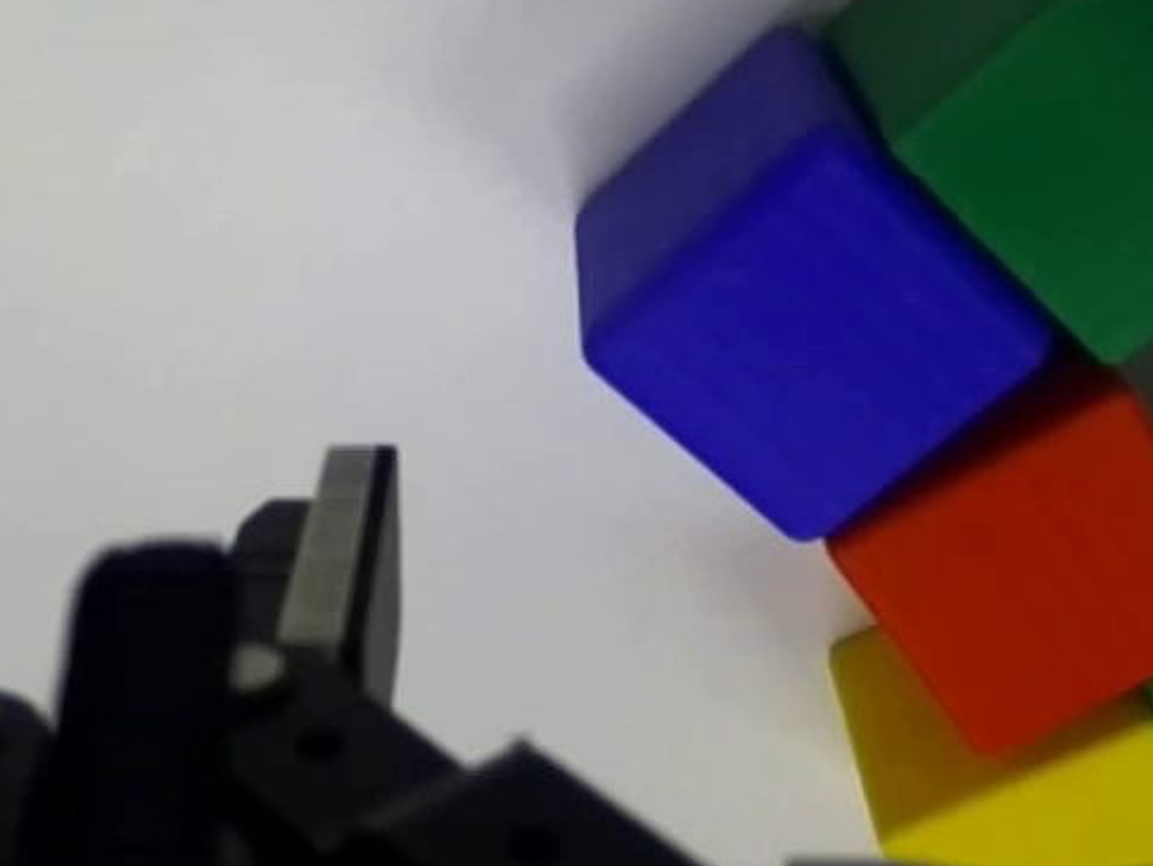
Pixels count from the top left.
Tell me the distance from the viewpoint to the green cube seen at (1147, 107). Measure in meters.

Roughly 0.209 m.

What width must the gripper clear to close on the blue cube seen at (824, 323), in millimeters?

roughly 64 mm

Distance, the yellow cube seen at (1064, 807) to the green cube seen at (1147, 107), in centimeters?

About 11.9 cm, straight-line.

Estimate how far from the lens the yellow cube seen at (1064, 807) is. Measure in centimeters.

I'd say 26.2 cm.

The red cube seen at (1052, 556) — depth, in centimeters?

24.0 cm or so.

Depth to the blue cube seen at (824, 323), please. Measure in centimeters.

Looks like 22.4 cm.

